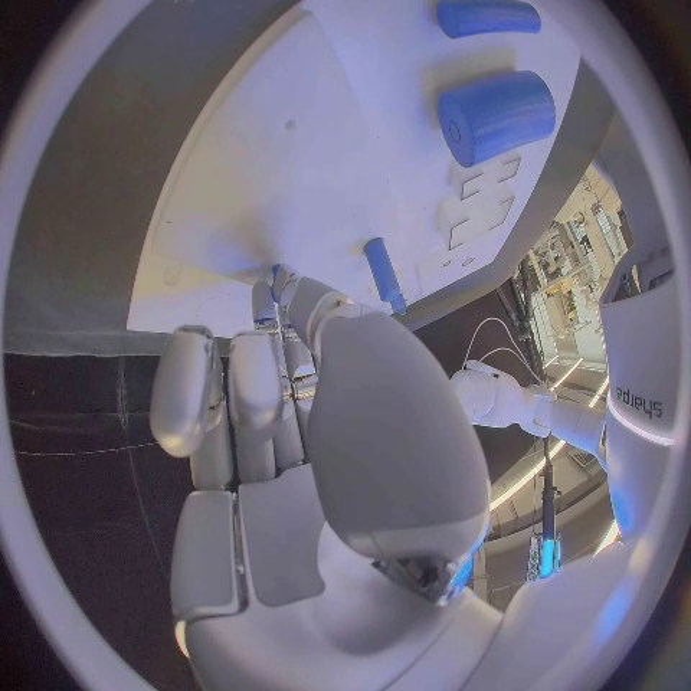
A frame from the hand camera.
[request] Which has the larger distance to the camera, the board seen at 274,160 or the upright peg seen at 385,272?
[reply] The upright peg
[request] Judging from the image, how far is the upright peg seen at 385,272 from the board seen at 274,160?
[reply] About 96 millimetres
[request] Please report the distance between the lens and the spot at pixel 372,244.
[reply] About 147 millimetres
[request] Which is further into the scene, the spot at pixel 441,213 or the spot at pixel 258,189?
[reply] The spot at pixel 441,213
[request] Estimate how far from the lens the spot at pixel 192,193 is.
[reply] About 68 millimetres
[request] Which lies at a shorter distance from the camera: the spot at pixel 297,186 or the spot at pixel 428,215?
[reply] The spot at pixel 297,186
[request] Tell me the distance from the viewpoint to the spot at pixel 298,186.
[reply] About 92 millimetres
